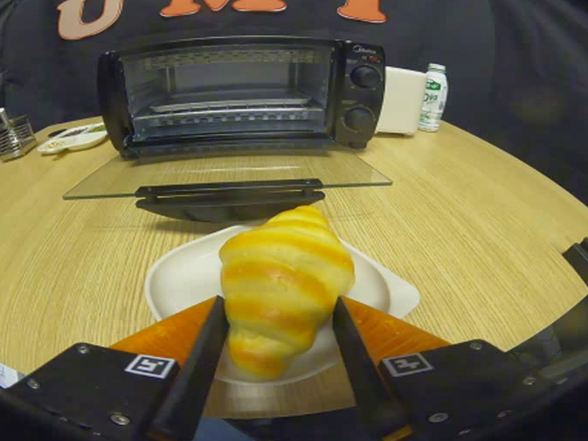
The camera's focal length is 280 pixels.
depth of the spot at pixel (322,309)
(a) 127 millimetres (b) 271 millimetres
a
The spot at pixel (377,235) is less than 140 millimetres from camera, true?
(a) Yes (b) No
b
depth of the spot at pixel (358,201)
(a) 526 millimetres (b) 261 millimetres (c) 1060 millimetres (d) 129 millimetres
b
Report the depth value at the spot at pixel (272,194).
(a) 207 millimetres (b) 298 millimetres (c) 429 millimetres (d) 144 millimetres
a
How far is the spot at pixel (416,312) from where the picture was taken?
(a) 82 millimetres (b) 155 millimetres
b
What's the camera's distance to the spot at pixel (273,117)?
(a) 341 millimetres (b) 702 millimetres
a
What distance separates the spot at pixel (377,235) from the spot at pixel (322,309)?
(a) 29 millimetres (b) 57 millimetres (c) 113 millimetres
c
